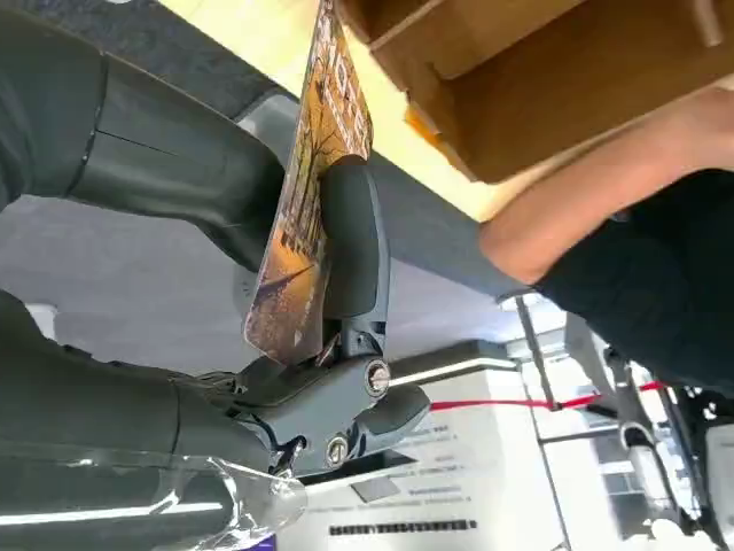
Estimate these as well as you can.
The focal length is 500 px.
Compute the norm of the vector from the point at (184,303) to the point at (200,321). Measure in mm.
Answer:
345
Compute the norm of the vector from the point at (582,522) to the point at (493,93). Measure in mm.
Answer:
6225
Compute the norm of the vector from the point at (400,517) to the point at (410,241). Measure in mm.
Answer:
3882
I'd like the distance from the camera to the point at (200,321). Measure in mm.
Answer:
3075
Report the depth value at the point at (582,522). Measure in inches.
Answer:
212.6
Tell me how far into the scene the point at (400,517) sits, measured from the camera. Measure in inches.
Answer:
209.1
